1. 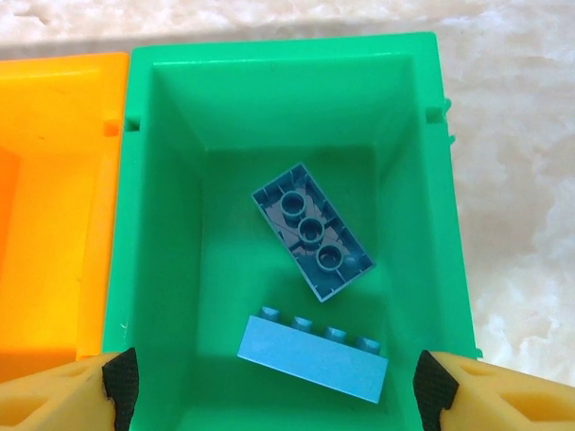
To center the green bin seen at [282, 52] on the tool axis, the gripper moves 4 millimetres to the right and 72 millimetres up.
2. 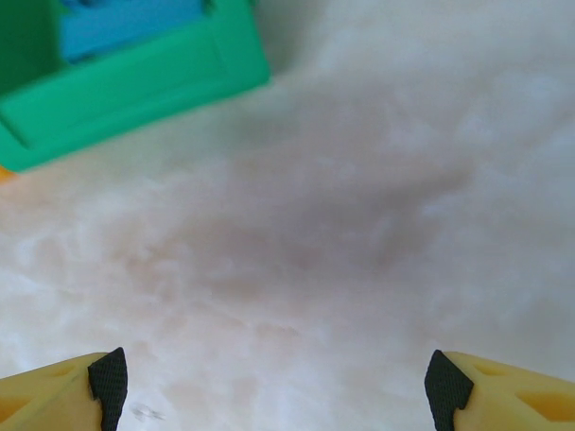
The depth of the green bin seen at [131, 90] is 139 millimetres.
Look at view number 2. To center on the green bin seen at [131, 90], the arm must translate left.
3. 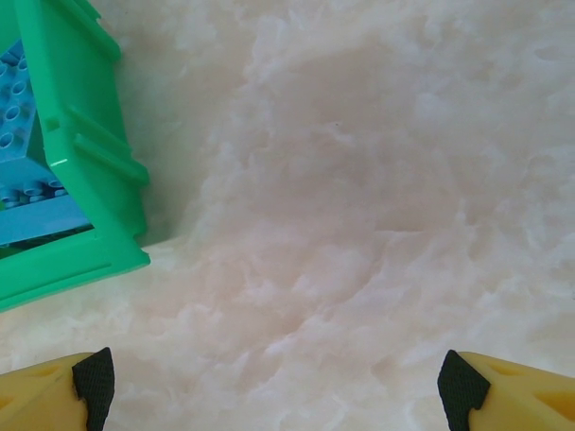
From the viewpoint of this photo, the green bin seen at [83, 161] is 156 millimetres away.
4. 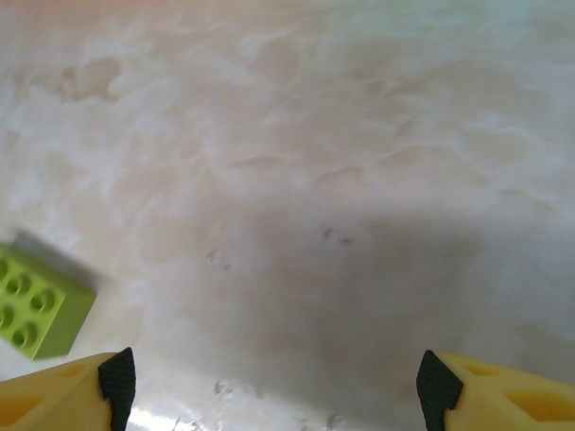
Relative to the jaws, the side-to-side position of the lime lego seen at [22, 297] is 111 millimetres to the left.
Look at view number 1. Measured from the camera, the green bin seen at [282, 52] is 149 millimetres away.
